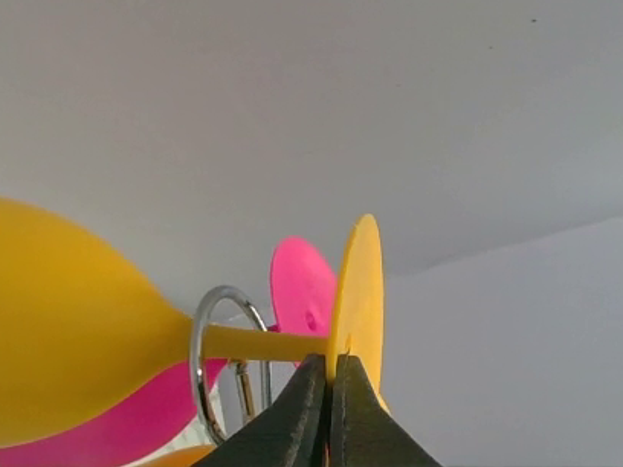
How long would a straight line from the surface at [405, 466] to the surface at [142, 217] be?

About 53.7 cm.

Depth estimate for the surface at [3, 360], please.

The surface at [3, 360] sits about 13.6 cm away.

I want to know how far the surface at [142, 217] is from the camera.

58.3 cm from the camera.

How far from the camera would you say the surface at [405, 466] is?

7.6 cm.

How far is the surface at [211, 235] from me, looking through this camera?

Depth: 65.7 cm.

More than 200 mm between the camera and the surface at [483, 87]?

yes

